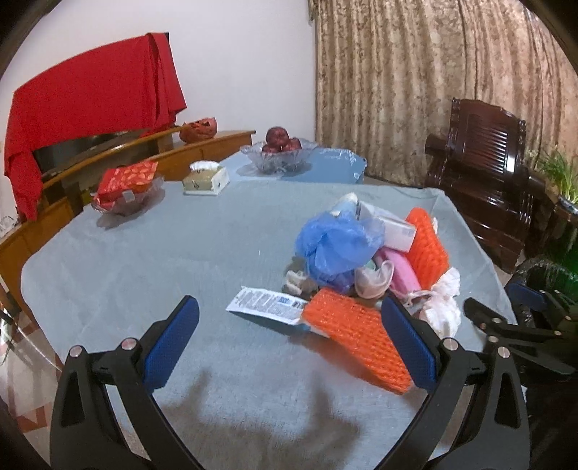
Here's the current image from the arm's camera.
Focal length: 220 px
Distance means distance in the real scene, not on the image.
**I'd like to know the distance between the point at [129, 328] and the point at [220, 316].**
roughly 5.2 inches

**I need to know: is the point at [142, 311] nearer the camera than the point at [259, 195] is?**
yes

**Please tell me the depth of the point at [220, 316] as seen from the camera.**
roughly 9.7 inches

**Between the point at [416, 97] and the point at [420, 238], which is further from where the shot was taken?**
the point at [416, 97]

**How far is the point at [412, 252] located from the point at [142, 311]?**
roughly 13.9 inches

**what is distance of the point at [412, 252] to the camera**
roughly 8.9 inches

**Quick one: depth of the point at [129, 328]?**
roughly 8.6 inches

